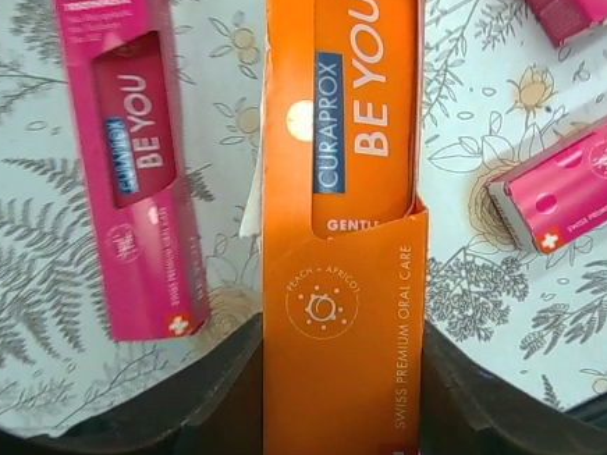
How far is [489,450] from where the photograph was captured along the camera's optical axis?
2.40 inches

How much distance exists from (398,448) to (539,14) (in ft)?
0.695

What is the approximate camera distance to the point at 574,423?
7.3 centimetres

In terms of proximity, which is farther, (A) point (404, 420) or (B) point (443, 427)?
(A) point (404, 420)

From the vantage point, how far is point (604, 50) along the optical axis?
24.8cm

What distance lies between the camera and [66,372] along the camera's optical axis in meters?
0.271

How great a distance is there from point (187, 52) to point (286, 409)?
19.2 cm

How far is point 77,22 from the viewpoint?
0.748 feet

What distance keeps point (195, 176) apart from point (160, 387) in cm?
17.7

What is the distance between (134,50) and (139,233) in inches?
3.01

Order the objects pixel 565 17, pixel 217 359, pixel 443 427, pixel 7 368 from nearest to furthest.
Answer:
pixel 443 427
pixel 217 359
pixel 565 17
pixel 7 368

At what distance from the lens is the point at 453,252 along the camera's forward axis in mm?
258

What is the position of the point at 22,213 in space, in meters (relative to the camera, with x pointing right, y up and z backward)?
(-0.132, 0.006, -0.268)

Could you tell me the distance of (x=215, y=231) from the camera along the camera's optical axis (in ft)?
0.864

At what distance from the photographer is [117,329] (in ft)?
0.765

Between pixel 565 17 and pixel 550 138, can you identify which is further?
pixel 550 138

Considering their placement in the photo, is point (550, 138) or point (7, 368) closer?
point (550, 138)

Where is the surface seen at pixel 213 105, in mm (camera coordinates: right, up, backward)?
(-41, 56, -260)

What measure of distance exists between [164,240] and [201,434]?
0.165 m

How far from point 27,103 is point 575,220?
0.821 ft

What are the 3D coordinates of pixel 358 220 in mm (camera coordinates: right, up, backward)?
(12, 1, -122)

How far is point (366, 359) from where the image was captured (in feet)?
0.382

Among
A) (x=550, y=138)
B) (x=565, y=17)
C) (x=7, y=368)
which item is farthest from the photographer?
(x=7, y=368)
